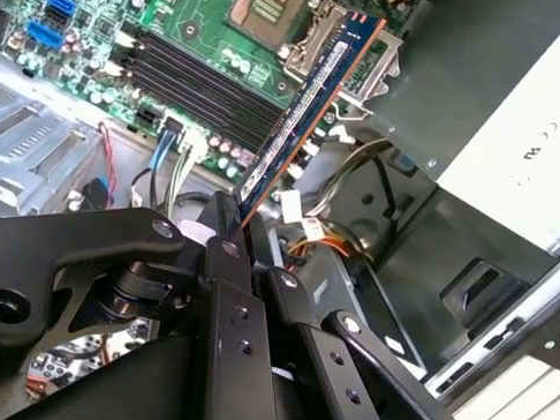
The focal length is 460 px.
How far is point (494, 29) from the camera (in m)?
0.226
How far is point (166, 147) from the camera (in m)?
0.332
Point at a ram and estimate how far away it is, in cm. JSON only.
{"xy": [312, 100], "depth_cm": 13.6}
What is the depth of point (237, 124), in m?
0.336
